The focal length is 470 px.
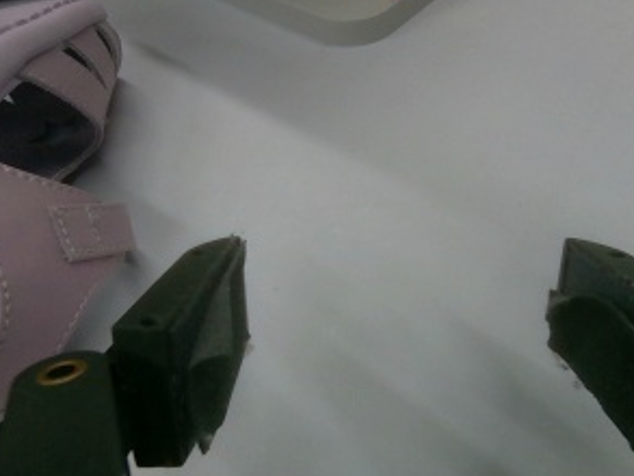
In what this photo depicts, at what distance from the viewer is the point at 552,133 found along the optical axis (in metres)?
0.167

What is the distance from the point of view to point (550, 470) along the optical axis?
10.9 centimetres

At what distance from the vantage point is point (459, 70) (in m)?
0.192

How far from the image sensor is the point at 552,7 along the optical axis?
21.0cm

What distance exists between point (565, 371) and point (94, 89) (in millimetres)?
176

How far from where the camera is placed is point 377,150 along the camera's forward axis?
0.173 meters

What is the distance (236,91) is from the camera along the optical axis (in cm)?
20.0

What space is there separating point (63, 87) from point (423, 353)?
0.139 metres

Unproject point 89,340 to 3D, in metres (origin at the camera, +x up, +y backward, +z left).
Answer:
(-0.028, -0.132, 0.061)

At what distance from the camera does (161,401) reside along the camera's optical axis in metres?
0.067

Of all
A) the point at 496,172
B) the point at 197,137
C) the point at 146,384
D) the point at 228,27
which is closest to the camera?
the point at 146,384

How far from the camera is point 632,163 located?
0.155 meters

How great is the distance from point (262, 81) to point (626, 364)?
173 millimetres

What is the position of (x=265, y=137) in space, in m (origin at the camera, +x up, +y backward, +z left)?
(0.039, -0.183, 0.019)

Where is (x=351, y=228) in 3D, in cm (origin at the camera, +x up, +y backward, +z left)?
(0.3, -15.5, -1.2)

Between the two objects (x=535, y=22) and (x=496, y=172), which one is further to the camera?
(x=535, y=22)

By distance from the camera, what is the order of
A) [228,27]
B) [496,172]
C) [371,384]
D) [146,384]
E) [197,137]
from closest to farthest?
[146,384], [371,384], [496,172], [197,137], [228,27]

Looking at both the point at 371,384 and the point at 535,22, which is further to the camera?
the point at 535,22

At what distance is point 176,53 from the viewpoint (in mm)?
221

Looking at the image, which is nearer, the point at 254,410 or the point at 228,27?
the point at 254,410

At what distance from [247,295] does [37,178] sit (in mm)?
63

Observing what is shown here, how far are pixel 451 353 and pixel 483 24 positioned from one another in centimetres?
15.7

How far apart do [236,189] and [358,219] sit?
0.045m
